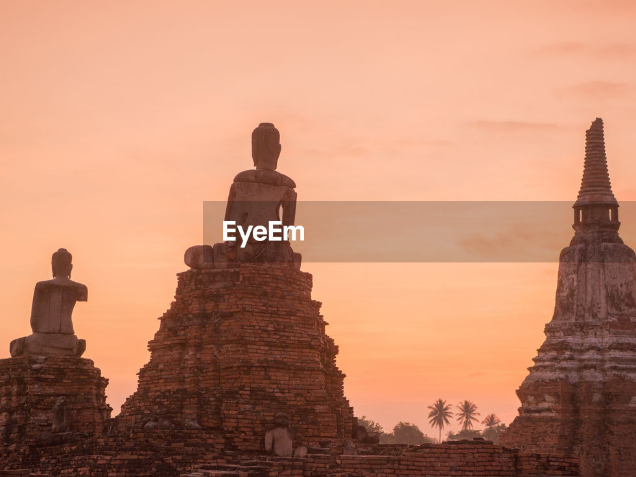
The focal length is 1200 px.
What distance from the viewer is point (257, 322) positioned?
76.4 feet

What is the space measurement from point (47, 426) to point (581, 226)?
77.3 ft

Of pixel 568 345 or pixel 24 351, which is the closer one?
pixel 24 351

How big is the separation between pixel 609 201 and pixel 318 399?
72.2 ft

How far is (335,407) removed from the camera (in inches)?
934

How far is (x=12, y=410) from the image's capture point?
83.0ft

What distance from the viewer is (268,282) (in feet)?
77.9

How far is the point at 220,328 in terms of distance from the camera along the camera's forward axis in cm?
2353

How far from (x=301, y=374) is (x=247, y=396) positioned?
1209 mm

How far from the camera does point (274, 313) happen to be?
928 inches

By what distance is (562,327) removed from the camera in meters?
41.2

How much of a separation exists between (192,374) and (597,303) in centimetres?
2131

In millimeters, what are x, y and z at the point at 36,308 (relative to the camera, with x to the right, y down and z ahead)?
(-6148, 1537, 26277)

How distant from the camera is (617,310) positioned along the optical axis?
133ft

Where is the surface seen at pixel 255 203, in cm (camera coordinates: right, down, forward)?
(-130, -74, 2509)

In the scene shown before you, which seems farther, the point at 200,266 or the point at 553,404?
the point at 553,404

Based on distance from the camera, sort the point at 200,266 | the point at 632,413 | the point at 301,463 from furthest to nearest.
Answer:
the point at 632,413 → the point at 200,266 → the point at 301,463

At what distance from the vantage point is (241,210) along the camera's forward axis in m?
25.1

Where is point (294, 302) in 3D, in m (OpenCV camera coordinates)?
(-0.48, 1.27, 23.92)

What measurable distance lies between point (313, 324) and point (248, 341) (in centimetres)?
166

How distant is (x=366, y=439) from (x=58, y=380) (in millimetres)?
6674

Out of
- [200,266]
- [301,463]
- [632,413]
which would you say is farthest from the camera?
[632,413]
